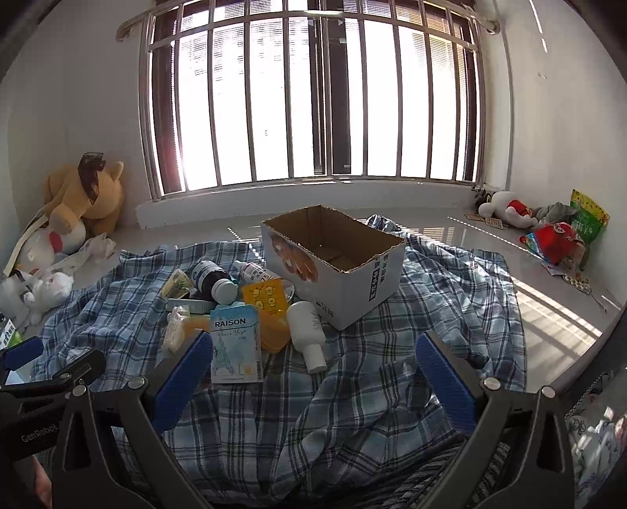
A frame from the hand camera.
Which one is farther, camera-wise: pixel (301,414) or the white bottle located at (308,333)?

The white bottle located at (308,333) is the farther one.

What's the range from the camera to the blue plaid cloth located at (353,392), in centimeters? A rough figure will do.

It's 22 cm away.

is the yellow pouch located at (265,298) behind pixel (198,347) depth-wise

yes

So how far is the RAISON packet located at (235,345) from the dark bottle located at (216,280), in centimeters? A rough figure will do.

Somewhere around 14 cm.

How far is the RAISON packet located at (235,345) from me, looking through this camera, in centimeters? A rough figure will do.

Depth: 24 cm.

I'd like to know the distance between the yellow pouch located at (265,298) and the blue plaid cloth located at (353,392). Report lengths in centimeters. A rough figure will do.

My estimate is 17 cm.

